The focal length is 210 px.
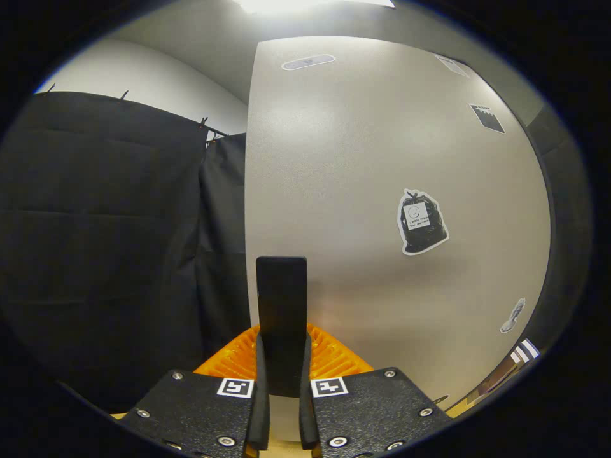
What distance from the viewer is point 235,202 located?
858mm

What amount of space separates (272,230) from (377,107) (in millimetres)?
161

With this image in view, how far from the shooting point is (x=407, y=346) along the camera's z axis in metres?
0.131

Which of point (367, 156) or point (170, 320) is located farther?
point (170, 320)

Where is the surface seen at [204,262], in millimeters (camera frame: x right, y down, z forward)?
(-429, 162, 788)

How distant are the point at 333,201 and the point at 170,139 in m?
1.075

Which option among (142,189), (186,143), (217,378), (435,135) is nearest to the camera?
(217,378)

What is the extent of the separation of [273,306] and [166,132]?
3.709ft

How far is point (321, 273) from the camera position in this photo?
154 mm

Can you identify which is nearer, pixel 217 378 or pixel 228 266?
pixel 217 378

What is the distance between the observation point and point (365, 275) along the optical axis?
0.147 meters

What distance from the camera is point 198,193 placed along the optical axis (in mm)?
944

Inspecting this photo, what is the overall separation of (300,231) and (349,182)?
58 millimetres

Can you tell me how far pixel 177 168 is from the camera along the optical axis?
83.6 centimetres

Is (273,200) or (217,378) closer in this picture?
(217,378)

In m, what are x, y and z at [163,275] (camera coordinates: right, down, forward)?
(-0.597, 0.226, 0.697)

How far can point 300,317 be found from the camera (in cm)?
11.7

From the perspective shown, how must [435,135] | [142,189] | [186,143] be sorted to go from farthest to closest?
1. [186,143]
2. [142,189]
3. [435,135]

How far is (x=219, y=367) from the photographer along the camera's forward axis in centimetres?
7.1

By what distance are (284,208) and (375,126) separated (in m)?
0.115

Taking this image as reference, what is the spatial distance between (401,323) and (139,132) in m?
1.122

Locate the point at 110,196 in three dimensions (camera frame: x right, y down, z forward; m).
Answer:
(-0.739, -0.151, 0.506)

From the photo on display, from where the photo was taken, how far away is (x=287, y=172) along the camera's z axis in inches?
6.59
